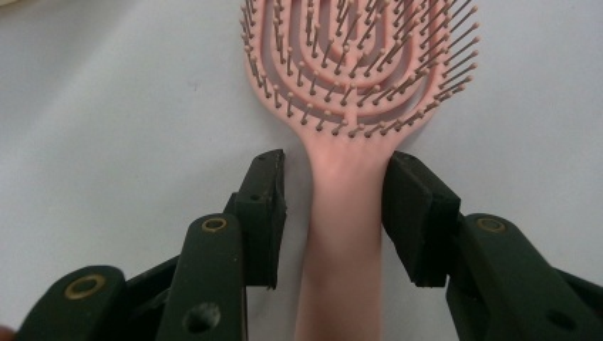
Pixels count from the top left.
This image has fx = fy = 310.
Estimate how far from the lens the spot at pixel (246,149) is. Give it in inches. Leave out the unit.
4.4

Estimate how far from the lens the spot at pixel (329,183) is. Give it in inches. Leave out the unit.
3.4

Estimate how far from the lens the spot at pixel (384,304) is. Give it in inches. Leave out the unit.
4.4

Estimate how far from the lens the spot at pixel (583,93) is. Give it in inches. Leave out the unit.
4.5

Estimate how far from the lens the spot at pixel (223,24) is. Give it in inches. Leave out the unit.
4.5

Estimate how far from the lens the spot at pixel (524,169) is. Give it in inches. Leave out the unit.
4.5

